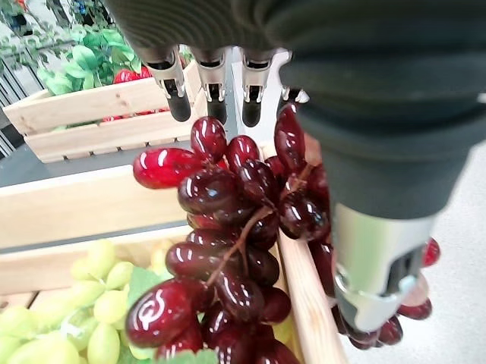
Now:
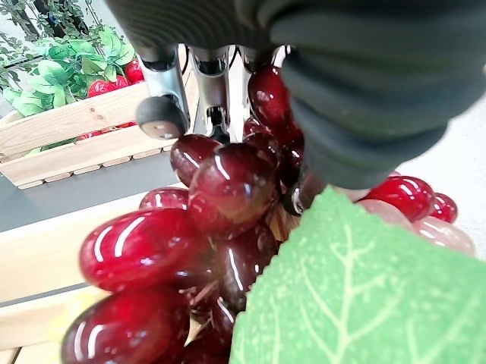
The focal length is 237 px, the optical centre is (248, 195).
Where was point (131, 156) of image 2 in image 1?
[147, 142]
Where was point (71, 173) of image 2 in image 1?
[91, 152]
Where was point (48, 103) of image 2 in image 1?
[78, 86]
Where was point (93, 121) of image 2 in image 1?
[117, 106]
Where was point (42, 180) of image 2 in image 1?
[64, 157]
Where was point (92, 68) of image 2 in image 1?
[120, 58]
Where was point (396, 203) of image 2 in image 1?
hidden
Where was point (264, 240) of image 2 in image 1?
moved
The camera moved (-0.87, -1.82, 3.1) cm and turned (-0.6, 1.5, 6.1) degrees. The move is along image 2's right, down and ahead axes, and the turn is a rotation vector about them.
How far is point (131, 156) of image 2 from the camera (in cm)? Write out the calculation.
Same point in image 1: (147, 142)
Lens distortion: small
Corrected for the turn = (147, 142) rotated by (0.6, -1.5, -6.1) degrees = (134, 150)
Parallax in y = 150 - 156 = -6 px, too small to triangulate
Depth by eye ≈ 51.7 cm
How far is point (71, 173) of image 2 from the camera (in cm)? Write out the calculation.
Same point in image 1: (91, 152)
Lens distortion: small
Corrected for the turn = (91, 152) rotated by (0.6, -1.5, -6.1) degrees = (78, 166)
Parallax in x = 78 - 71 = 7 px, too small to triangulate
Depth by eye ≈ 51.4 cm
